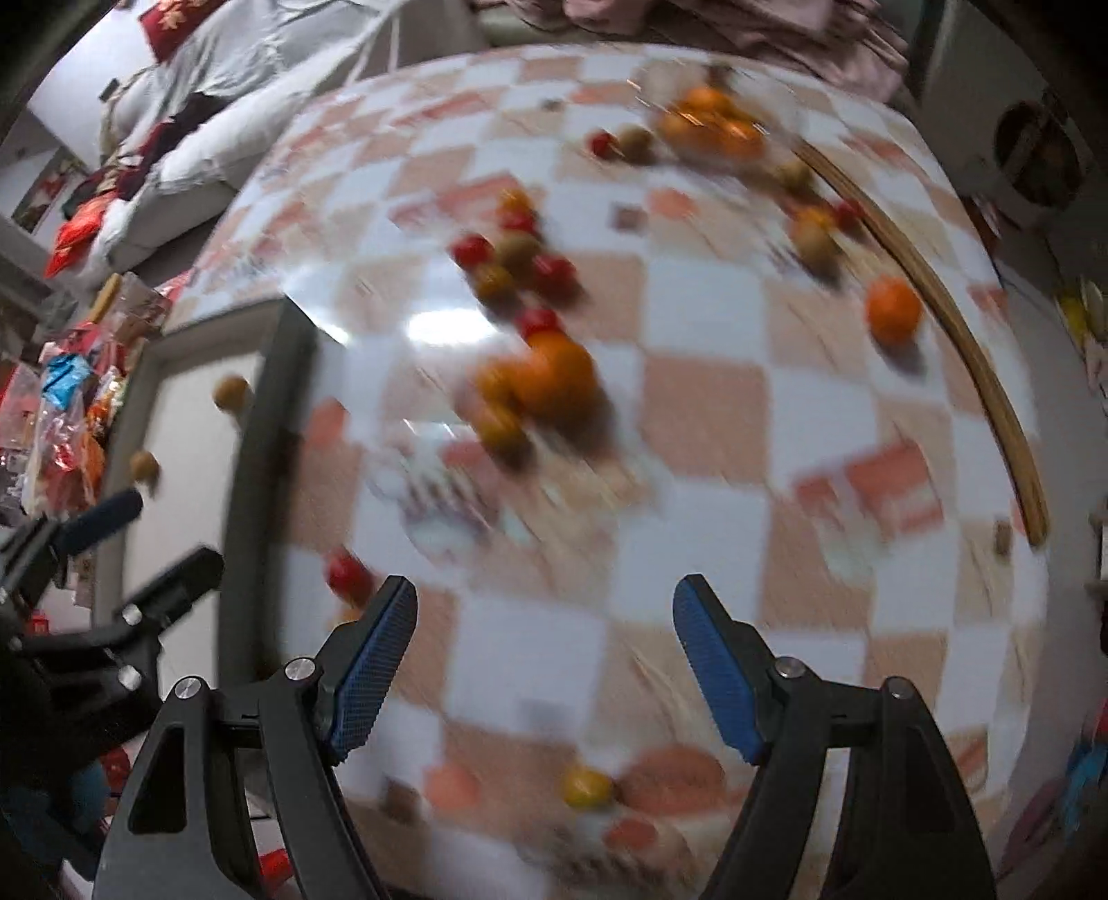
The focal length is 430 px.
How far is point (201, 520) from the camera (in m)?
0.214
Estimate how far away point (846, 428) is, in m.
0.174
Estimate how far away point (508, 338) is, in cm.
21.3
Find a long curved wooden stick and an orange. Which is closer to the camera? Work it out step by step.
Long curved wooden stick: pixel (836, 173), depth: about 20.1 cm
Orange: pixel (555, 382), depth: about 17.0 cm
Comparison: 17.0 < 20.1
Closer: orange
